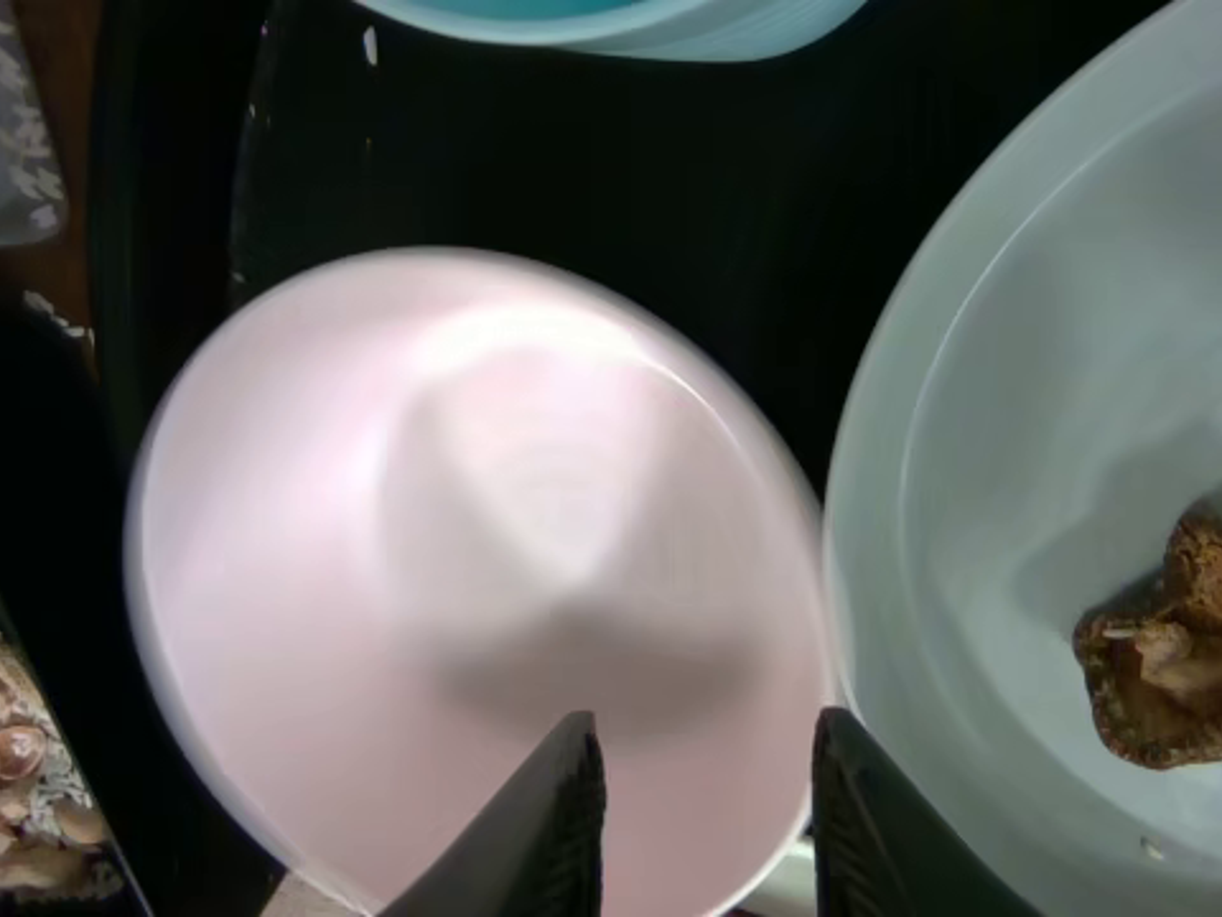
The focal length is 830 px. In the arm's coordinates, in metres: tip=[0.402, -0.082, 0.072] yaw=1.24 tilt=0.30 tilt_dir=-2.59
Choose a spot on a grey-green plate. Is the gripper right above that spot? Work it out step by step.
Grey-green plate: at (1047, 383)
Where the gripper would land: (783, 567)
Offset right in the image ~ 0.042 m
Offset up in the image ~ 0.034 m
Image right, in the arm's axes = (cos(yaw), sin(yaw)) = (cos(1.24), sin(1.24)) = (0.325, 0.946)
Image up, in the arm's axes = (-sin(yaw), cos(yaw)) = (-0.946, 0.325)
Move = offset right * image right + offset up * image up = 0.042 * (0.325, 0.946) + 0.034 * (-0.946, 0.325) = (-0.019, 0.051) m
Target = tip + move = (0.402, -0.082) + (-0.019, 0.051) = (0.383, -0.031) m
Distance to move = sqrt((-0.019)**2 + 0.051**2) = 0.054 m
Lined up (within 0.02 m)? 0.054 >= 0.02, so no
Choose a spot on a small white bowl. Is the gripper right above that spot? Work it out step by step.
Small white bowl: at (462, 561)
Where the gripper would land: (783, 567)
Offset right in the image ~ -0.067 m
Offset up in the image ~ -0.008 m
Image right, in the arm's axes = (cos(yaw), sin(yaw)) = (cos(1.24), sin(1.24)) = (0.325, 0.946)
Image up, in the arm's axes = (-sin(yaw), cos(yaw)) = (-0.946, 0.325)
Move = offset right * image right + offset up * image up = -0.067 * (0.325, 0.946) + (-0.008) * (-0.946, 0.325) = (-0.014, -0.066) m
Target = tip + move = (0.402, -0.082) + (-0.014, -0.066) = (0.388, -0.148) m
Distance to move = sqrt((-0.014)**2 + (-0.066)**2) = 0.067 m
Lined up (within 0.02 m)? 0.067 >= 0.02, so no
